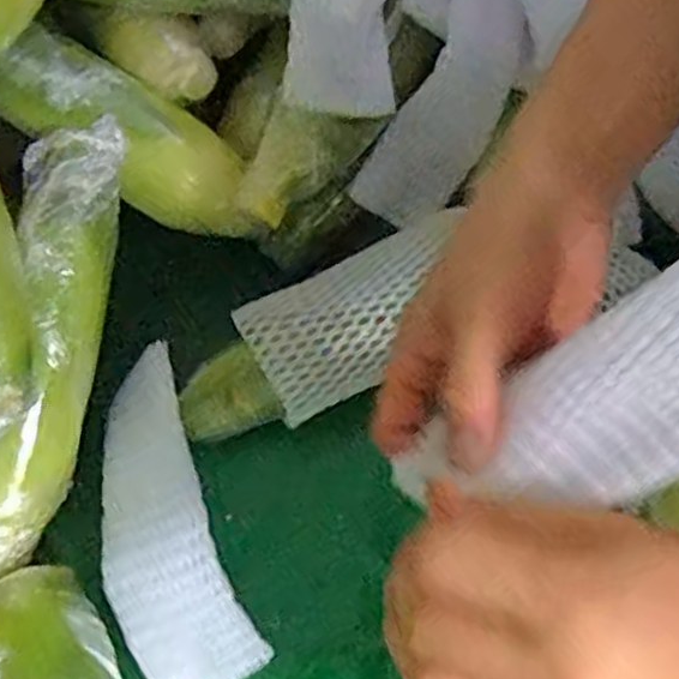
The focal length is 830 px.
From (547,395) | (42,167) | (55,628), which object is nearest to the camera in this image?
(547,395)

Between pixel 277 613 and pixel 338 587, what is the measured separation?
36 mm

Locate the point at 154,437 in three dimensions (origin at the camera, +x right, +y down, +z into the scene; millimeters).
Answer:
(-98, 51, 444)

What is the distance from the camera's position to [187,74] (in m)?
0.467

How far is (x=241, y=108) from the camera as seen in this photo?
20.69 inches

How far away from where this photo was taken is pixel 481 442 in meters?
0.290

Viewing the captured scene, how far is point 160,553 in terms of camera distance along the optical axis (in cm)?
40.7

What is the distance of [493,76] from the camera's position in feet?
1.557

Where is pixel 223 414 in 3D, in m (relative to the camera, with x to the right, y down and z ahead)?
(-0.062, 0.040, 0.451)

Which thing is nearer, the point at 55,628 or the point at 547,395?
the point at 547,395

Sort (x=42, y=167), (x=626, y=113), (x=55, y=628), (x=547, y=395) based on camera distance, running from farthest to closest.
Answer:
(x=42, y=167), (x=55, y=628), (x=626, y=113), (x=547, y=395)

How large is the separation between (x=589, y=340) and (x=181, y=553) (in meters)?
0.239

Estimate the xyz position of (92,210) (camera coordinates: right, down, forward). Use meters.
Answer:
(-0.128, -0.067, 0.433)

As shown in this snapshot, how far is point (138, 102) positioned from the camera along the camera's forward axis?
458mm

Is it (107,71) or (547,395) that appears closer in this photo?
(547,395)

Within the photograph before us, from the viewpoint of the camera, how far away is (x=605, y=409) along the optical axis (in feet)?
0.857

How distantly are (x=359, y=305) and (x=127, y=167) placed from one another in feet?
0.488

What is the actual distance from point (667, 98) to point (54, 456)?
13.24 inches

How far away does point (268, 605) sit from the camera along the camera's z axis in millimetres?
453

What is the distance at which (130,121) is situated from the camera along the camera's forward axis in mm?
456

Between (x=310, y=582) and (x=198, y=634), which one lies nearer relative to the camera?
(x=198, y=634)

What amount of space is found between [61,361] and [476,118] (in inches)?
10.64

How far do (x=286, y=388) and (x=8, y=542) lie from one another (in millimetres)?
158
